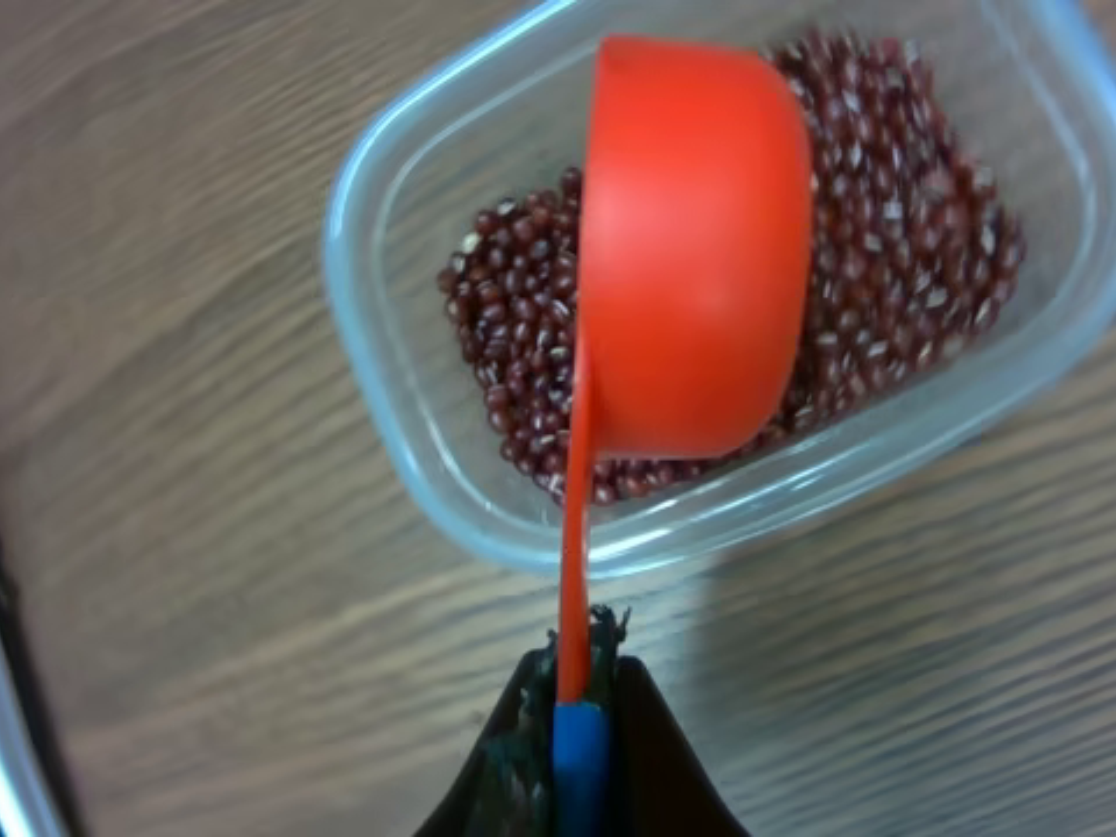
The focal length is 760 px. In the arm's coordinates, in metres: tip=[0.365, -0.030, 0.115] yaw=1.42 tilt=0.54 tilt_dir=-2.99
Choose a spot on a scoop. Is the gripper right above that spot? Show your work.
Scoop: at (694, 224)
Going straight down, the gripper lands at: (682, 570)
Offset right in the image ≈ 0.012 m
Offset up in the image ≈ 0.058 m
Image right, in the arm's axes = (cos(yaw), sin(yaw)) = (cos(1.42), sin(1.42)) = (0.150, 0.989)
Image up, in the arm's axes = (-sin(yaw), cos(yaw)) = (-0.989, 0.150)
Move = offset right * image right + offset up * image up = 0.012 * (0.150, 0.989) + 0.058 * (-0.989, 0.150) = (-0.056, 0.021) m
Goal = tip + move = (0.365, -0.030) + (-0.056, 0.021) = (0.309, -0.009) m
Length of the move = sqrt((-0.056)^2 + 0.021^2) = 0.060 m
Lined up (within 0.02 m)? 0.060 >= 0.02, so no
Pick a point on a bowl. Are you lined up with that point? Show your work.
Bowl: at (1052, 142)
Going straight down, the gripper lands at: (682, 570)
Offset right in the image ≈ 0.080 m
Offset up in the image ≈ 0.095 m
Image right, in the arm's axes = (cos(yaw), sin(yaw)) = (cos(1.42), sin(1.42)) = (0.150, 0.989)
Image up, in the arm's axes = (-sin(yaw), cos(yaw)) = (-0.989, 0.150)
Move = offset right * image right + offset up * image up = 0.080 * (0.150, 0.989) + 0.095 * (-0.989, 0.150) = (-0.082, 0.093) m
Goal = tip + move = (0.365, -0.030) + (-0.082, 0.093) = (0.283, 0.063) m
Length of the move = sqrt((-0.082)^2 + 0.093^2) = 0.124 m
Lined up (within 0.02 m)? 0.124 >= 0.02, so no
